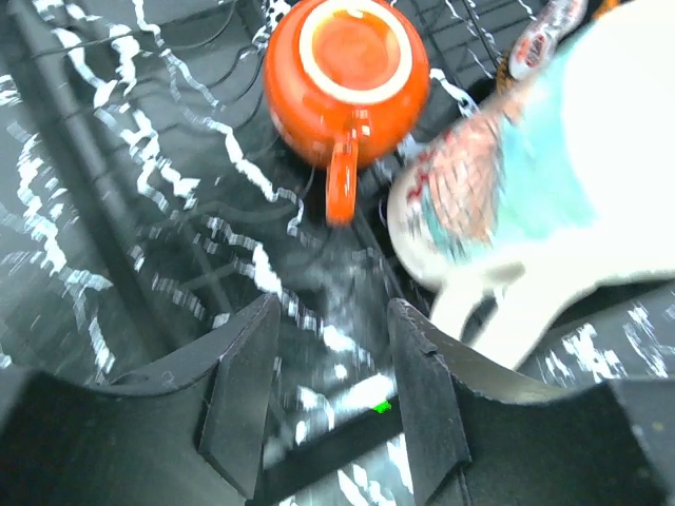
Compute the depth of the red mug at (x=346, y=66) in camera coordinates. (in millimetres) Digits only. 179
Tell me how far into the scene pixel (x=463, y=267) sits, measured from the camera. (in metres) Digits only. 0.18
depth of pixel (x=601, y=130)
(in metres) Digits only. 0.10
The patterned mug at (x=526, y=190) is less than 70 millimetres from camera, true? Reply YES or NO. NO
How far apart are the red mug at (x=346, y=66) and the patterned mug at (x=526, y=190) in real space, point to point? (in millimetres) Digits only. 99
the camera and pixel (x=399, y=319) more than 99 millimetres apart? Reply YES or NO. YES
